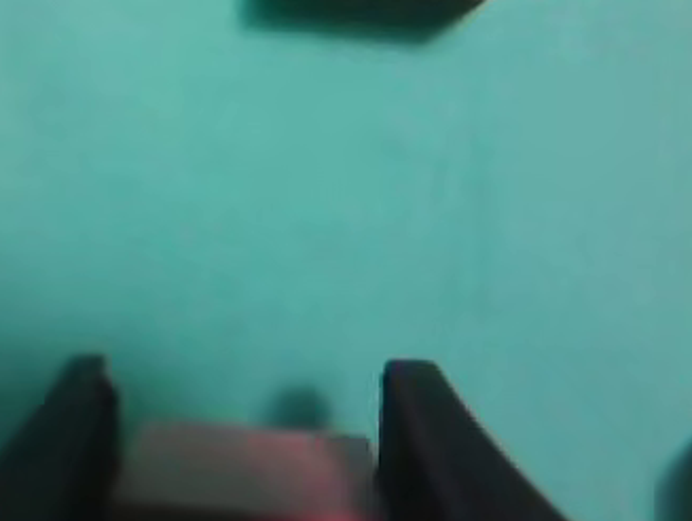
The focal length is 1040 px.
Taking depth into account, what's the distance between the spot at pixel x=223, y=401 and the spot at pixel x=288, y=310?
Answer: Around 1.9cm.
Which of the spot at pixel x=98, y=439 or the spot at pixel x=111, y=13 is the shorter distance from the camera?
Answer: The spot at pixel x=98, y=439.
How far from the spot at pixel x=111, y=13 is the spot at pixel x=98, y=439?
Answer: Around 9.2cm.
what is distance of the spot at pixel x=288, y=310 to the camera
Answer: Around 17.3cm.
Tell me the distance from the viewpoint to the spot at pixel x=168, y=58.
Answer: Around 16.8cm.
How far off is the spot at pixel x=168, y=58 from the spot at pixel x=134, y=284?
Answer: Around 3.9cm.
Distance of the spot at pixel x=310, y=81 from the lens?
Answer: Around 16.7cm.
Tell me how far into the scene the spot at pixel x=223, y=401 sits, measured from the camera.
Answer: Around 17.7cm.
